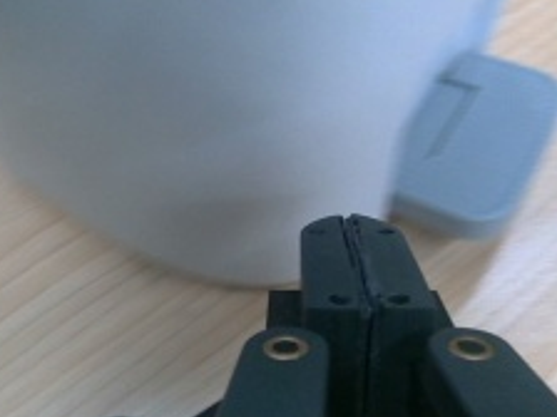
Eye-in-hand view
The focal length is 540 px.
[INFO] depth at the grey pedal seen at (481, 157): 15.6 cm.
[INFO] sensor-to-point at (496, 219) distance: 14.5 cm.
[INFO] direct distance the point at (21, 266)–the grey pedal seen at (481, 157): 15.5 cm.
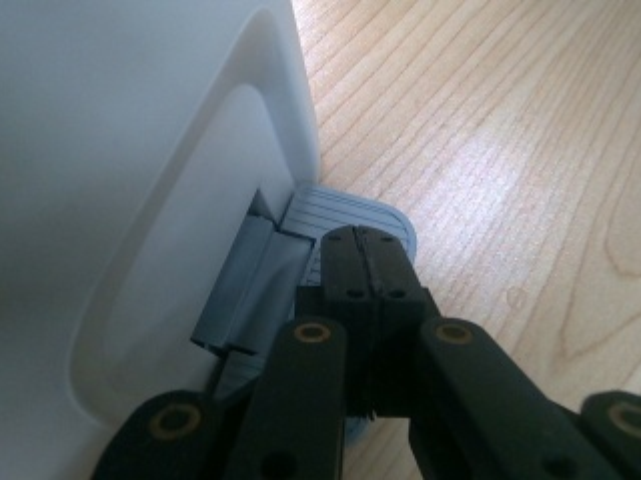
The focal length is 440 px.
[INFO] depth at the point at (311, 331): 6.9 cm.
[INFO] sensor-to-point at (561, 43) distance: 14.8 cm.
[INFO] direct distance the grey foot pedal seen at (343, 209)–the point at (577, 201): 6.9 cm.
